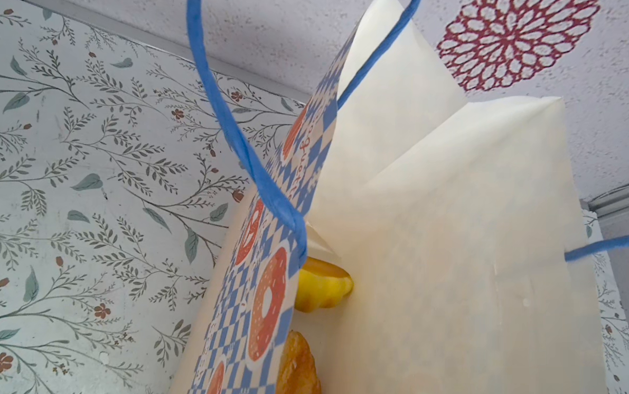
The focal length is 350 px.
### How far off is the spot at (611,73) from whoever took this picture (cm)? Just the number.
59.5

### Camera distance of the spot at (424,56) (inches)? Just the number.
9.2

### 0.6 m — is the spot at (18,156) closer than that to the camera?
Yes

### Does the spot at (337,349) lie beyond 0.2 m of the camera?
Yes

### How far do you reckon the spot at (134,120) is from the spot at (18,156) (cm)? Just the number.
13.1

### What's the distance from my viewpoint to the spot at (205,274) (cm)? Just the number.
37.6

